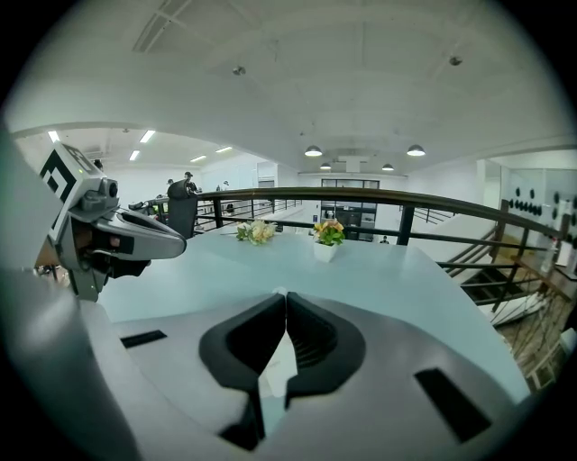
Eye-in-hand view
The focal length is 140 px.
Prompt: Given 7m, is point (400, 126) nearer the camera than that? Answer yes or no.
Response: Yes

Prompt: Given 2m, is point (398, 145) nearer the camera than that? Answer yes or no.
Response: No

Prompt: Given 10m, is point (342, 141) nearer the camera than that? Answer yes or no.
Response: Yes

